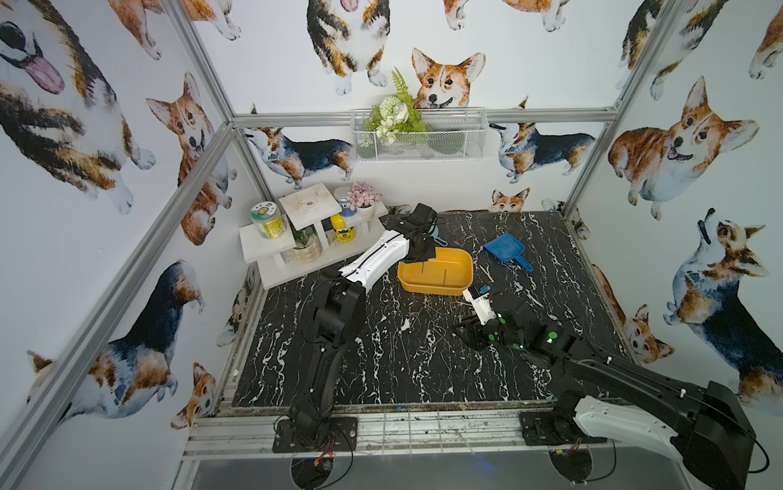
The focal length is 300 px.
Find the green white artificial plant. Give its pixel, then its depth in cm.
(394, 114), 80.1 cm
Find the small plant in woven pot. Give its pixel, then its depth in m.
(307, 250), 1.023 m
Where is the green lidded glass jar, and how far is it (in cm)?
(271, 225), 91.5 cm
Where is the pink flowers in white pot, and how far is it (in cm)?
(361, 198), 92.9 cm
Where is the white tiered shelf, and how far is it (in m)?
(313, 236), 1.053 m
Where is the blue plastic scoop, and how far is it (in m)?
(506, 247), 1.134 m
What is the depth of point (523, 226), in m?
1.21
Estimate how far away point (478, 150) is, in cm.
97.3
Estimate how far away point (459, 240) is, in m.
1.16
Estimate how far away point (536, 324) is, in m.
0.62
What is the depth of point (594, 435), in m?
0.62
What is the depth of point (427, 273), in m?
1.05
